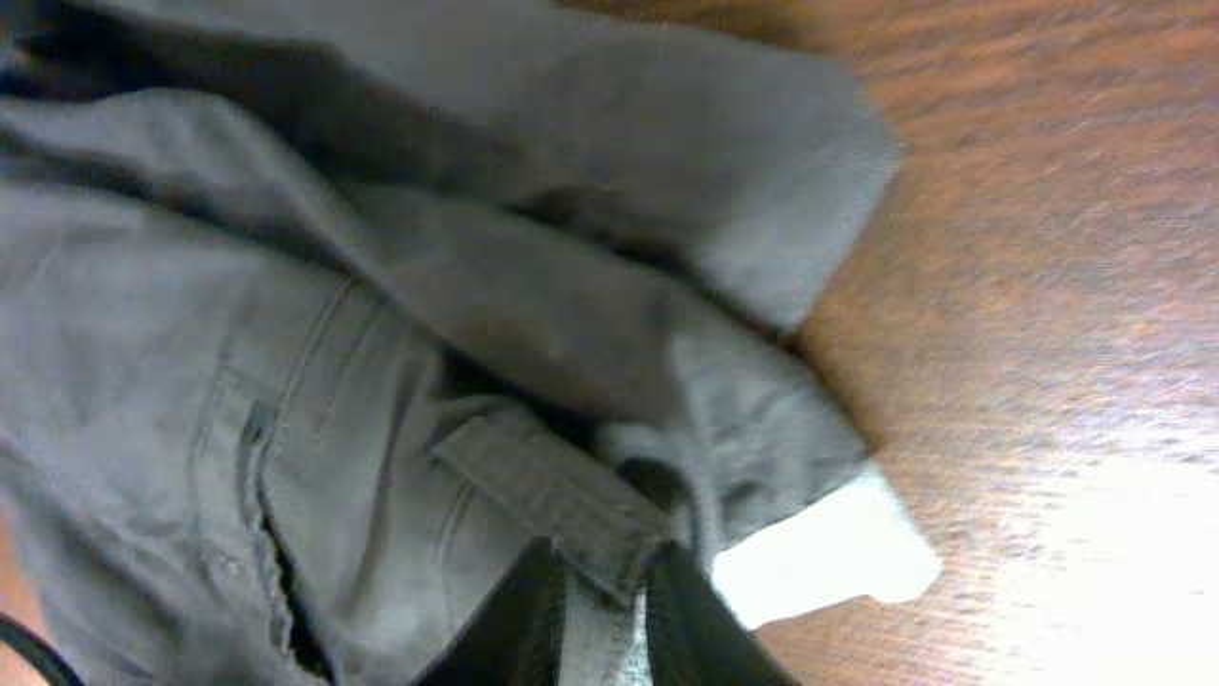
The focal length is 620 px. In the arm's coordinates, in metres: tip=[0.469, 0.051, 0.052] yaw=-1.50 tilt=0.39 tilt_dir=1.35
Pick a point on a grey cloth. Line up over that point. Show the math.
Grey cloth: pixel (319, 277)
Spot straight below the gripper: (669, 460)
Offset right in the picture ≈ -0.084 m
Offset up in the picture ≈ 0.032 m
Picture right, in the arm's axes = (cos(yaw), sin(yaw)) = (cos(-1.50), sin(-1.50)) = (0.071, -0.997)
Picture up, in the arm's axes = (-sin(yaw), cos(yaw)) = (0.997, 0.071)
Move = offset right × picture right + offset up × picture up = -0.084 × (0.071, -0.997) + 0.032 × (0.997, 0.071) = (0.026, 0.086) m
Target = tip + move = (0.469, 0.051) + (0.026, 0.086) = (0.495, 0.137) m
Distance to move = √(0.026² + 0.086²) = 0.090 m
Already lined up (within 0.02 m)? 0.090 ≥ 0.02, so no
